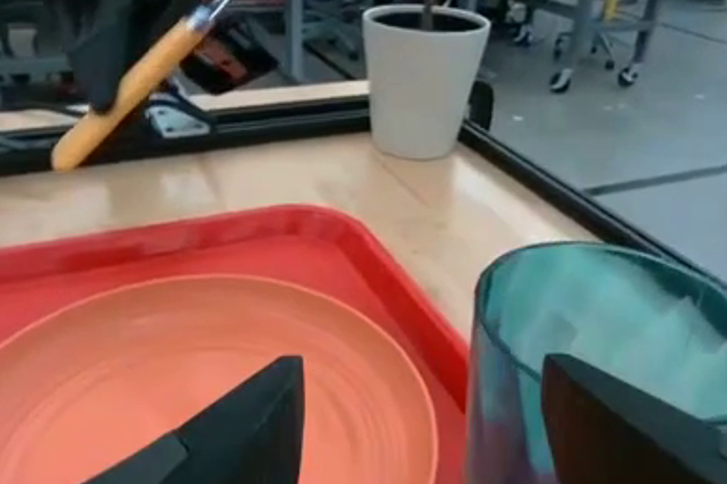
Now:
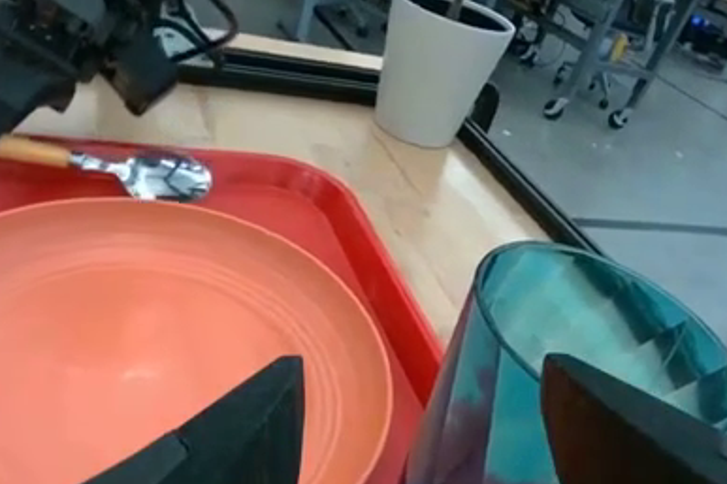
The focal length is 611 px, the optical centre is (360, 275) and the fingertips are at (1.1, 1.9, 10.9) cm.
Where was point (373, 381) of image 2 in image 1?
[415, 411]
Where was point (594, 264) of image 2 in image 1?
[599, 253]
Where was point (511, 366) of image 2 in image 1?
[524, 377]
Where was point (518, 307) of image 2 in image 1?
[530, 311]
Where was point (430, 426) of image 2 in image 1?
[470, 448]
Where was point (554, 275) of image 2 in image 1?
[560, 272]
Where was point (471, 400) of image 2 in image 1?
[498, 418]
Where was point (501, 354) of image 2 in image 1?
[512, 373]
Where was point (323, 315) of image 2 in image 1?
[355, 355]
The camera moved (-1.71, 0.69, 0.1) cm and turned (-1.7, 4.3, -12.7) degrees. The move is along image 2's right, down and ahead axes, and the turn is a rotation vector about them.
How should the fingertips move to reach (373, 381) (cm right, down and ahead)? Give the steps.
In image 1: (415, 411)
Lens distortion: small
Corrected for the turn = (415, 411) rotated by (1.7, -4.3, 12.7) degrees = (340, 396)
Parallax in x = 340 - 373 = -33 px
Pixels from centre = 340 - 360 = -20 px
Depth = (focal length × move right - pixels from centre × move ahead) / parallax = (611 × (-1.71) - (-20) × 0.1) / (-33) = (-1044.81 - (-2)) / (-33) = -1042.81 / (-33) = 31.6 cm
Right of the camera = (x - centre x) × depth / focal length = (373 - 360) × 31.6 / 611 = 0.7 cm
Down from the camera = (y - centre y) × depth / focal length = (381 - 275) × 31.6 / 611 = 5.5 cm
From the fingertips = (right, down, depth) - fingertips = (0.7, 5.5, 31.6) - (1.1, 1.9, 10.9) = (-0.4, 3.6, 20.7) cm
Between the fingers? no
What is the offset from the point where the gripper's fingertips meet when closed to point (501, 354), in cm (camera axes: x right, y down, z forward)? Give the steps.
In image 1: (512, 373)
Lens distortion: small
Corrected for the turn = (512, 373) rotated by (1.7, -4.3, 12.7) degrees = (441, 379)
Parallax in x = 441 - 501 = -60 px
Pixels from centre = 441 - 360 = 81 px
Depth = (focal length × move right - pixels from centre × move ahead) / parallax = (611 × (-1.71) - 81 × 0.1) / (-60) = (-1044.81 - 8.1) / (-60) = -1052.91 / (-60) = 17.5 cm
Right of the camera = (x - centre x) × depth / focal length = (501 - 360) × 17.5 / 611 = 4.0 cm
Down from the camera = (y - centre y) × depth / focal length = (354 - 275) × 17.5 / 611 = 2.3 cm
From the fingertips = (right, down, depth) - fingertips = (4.0, 2.3, 17.5) - (1.1, 1.9, 10.9) = (2.9, 0.4, 6.6) cm
Between the fingers? no
